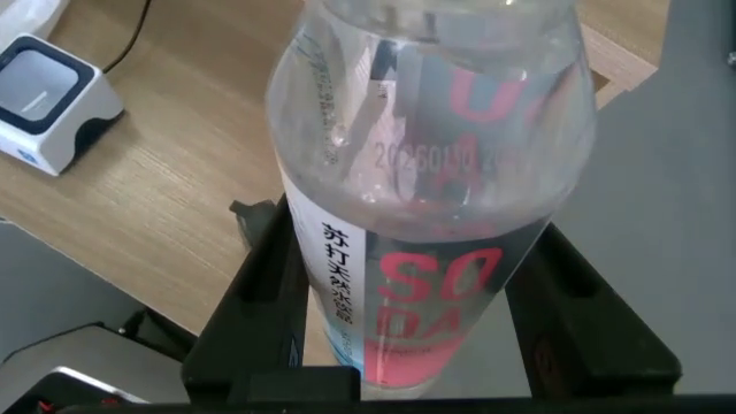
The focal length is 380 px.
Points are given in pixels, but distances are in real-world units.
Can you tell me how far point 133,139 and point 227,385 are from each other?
18.15 inches

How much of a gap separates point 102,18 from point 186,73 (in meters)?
0.134

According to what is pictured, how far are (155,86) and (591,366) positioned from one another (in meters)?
0.537

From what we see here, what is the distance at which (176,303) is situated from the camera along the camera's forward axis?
38.4cm

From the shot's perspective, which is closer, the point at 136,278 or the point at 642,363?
the point at 642,363

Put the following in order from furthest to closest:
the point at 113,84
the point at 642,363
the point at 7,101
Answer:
1. the point at 113,84
2. the point at 7,101
3. the point at 642,363

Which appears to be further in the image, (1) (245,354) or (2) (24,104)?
(2) (24,104)

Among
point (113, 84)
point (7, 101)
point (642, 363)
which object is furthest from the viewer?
point (113, 84)

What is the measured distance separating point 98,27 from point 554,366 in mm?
622

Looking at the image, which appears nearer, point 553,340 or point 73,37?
point 553,340

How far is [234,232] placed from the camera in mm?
424

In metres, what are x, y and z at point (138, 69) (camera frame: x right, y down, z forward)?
(-0.291, -0.172, 0.473)

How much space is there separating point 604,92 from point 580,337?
33.0 centimetres

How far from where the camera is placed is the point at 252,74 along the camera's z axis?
0.510 meters

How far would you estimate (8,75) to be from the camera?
36.9cm

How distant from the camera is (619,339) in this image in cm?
6.9

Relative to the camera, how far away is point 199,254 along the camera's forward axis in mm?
406

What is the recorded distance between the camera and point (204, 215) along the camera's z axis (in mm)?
423

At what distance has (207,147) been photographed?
1.491 feet

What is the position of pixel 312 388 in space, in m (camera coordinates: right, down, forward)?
(-0.009, 0.031, 0.062)

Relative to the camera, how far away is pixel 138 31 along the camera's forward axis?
491mm

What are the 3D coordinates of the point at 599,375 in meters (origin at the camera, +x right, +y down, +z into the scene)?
(0.040, 0.030, 0.064)

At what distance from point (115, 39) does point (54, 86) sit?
144mm
